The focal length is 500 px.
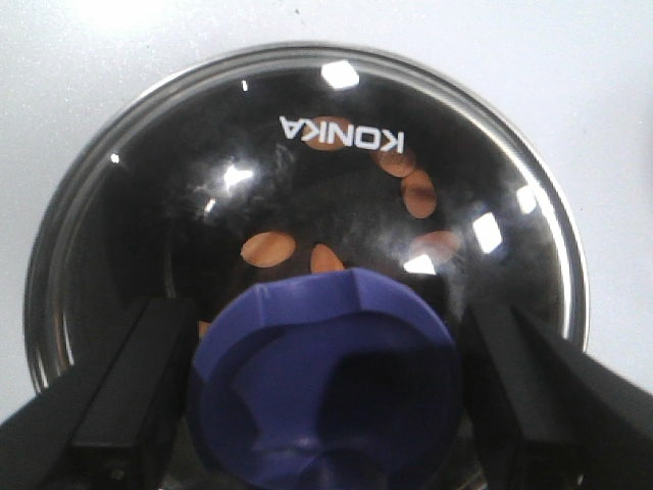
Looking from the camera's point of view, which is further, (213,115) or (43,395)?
(213,115)

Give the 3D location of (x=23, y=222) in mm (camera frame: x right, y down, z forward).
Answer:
(-151, 0, 250)

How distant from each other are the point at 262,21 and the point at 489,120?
13.0 cm

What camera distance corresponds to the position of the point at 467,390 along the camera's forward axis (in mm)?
98

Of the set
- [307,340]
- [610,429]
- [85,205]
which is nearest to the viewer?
[610,429]

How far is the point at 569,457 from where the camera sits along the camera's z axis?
0.074 meters

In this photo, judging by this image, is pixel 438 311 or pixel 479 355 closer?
pixel 479 355

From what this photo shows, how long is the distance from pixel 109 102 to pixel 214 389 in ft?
0.658

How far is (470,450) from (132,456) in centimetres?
8.9

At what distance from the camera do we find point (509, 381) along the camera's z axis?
85 mm

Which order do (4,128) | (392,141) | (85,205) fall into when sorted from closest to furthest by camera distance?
(85,205)
(392,141)
(4,128)

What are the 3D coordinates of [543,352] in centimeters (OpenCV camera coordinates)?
(3.8, 2.3, 8.8)

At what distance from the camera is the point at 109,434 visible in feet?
0.232

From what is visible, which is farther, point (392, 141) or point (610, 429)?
point (392, 141)

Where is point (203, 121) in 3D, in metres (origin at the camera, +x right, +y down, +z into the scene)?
(-0.045, -0.036, 0.181)

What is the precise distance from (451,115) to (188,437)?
13.5 centimetres

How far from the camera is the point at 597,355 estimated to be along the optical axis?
0.899ft

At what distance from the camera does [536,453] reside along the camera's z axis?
2.90 inches

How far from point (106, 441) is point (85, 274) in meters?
0.111

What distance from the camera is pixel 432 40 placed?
0.256m

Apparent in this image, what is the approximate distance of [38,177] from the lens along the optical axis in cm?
24.9

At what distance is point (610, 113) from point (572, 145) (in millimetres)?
26

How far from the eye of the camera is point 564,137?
264 millimetres
